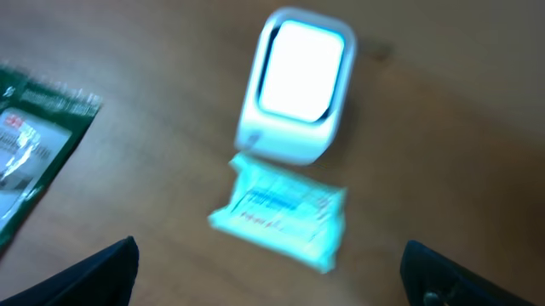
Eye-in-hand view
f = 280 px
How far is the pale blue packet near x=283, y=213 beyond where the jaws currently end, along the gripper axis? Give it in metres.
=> Around 0.171 m to go.
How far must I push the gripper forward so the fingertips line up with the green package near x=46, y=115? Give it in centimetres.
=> That'd be 19.2 cm.
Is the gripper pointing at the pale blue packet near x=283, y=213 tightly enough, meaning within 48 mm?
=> no
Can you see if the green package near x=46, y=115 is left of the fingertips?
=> yes
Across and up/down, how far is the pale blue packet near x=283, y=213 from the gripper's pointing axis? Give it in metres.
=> It's 0.013 m to the right and 0.112 m down.
